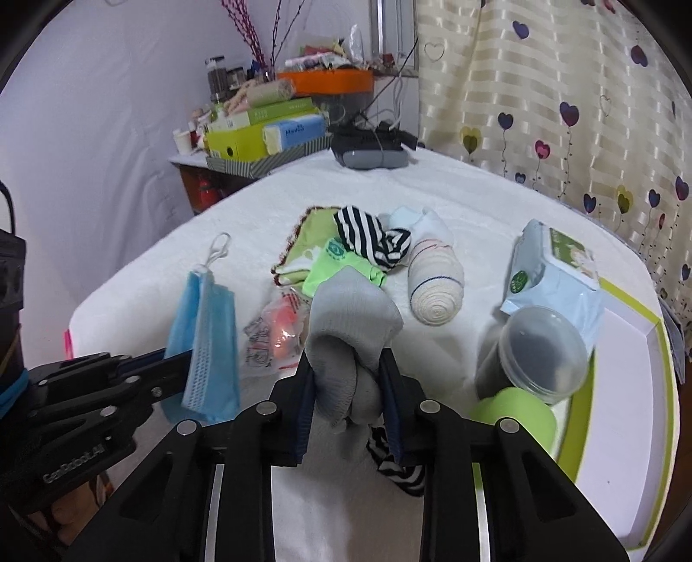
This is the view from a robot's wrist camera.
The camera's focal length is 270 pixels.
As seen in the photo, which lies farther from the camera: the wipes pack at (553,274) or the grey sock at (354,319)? wipes pack
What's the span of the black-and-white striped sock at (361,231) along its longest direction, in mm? 68
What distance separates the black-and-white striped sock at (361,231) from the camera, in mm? 228
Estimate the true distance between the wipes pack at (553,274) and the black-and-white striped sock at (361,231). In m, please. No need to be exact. 0.17
